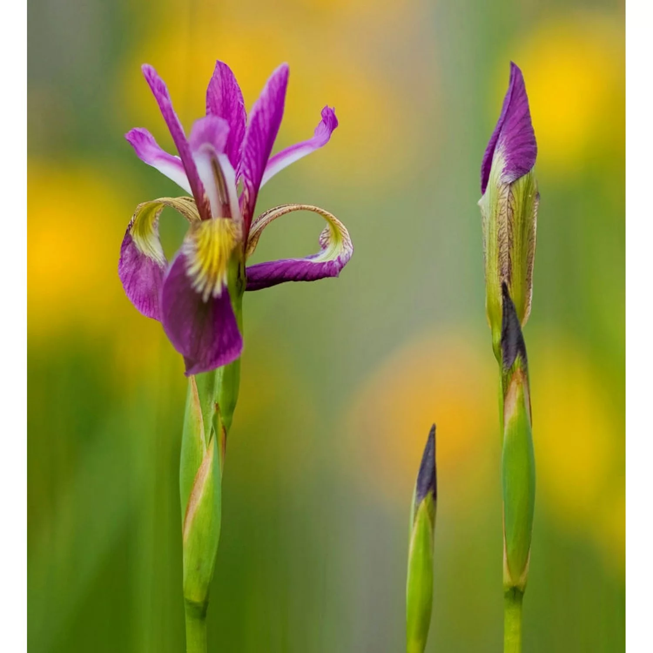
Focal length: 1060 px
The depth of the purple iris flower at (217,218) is 29.7cm.
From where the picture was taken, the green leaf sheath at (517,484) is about 31.2cm away.
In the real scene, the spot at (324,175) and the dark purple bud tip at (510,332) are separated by 7.4cm, point to point.
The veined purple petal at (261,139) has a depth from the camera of 30.0cm.
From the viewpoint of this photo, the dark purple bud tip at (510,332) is 31.0cm away.
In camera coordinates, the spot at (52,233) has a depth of 33.3cm.
